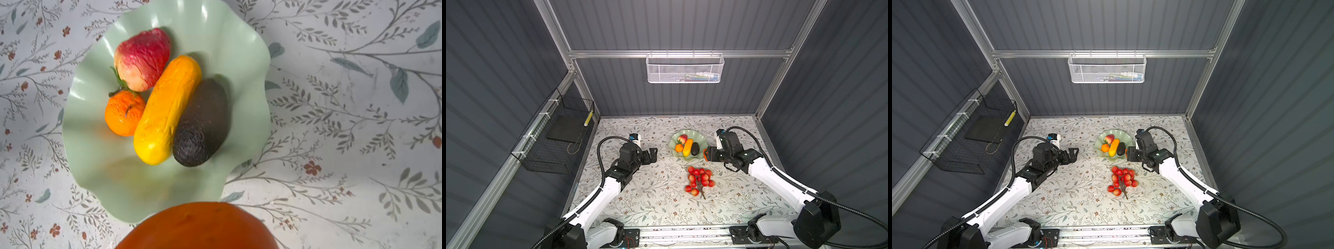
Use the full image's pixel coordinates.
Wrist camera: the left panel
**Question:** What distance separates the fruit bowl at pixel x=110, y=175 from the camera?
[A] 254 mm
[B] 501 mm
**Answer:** A

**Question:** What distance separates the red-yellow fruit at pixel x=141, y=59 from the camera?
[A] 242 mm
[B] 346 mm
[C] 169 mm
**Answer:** A

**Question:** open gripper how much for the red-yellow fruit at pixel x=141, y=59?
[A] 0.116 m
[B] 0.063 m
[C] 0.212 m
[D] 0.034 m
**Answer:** B

